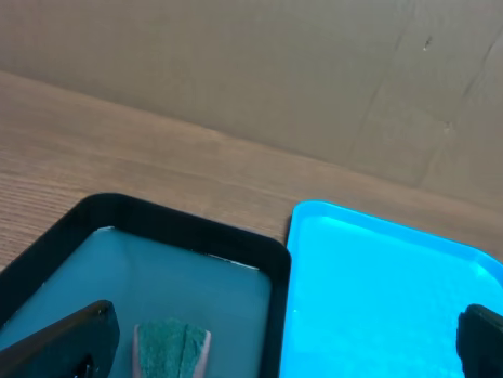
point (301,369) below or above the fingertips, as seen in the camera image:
below
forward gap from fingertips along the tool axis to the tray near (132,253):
183 mm
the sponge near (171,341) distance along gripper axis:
92 mm
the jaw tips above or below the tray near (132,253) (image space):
below
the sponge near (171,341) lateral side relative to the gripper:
left
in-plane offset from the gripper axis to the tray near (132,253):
left by 138 mm and down by 109 mm
